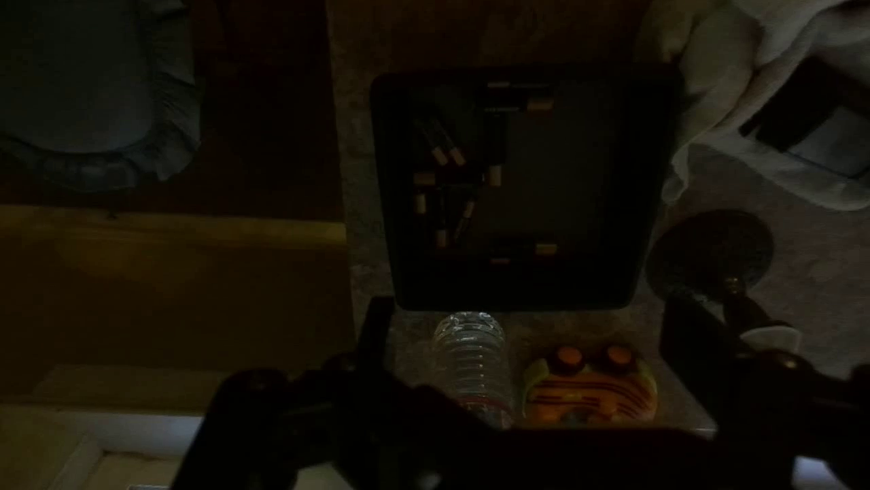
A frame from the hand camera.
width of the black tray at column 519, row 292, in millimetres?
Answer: Roughly 172 millimetres
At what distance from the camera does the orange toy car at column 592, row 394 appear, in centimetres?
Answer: Roughly 42.3 centimetres
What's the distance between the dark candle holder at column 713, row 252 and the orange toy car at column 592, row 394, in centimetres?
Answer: Roughly 15.0 centimetres
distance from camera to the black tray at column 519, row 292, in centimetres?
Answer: Roughly 36.6 centimetres
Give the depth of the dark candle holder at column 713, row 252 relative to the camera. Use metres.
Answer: Roughly 0.376 metres
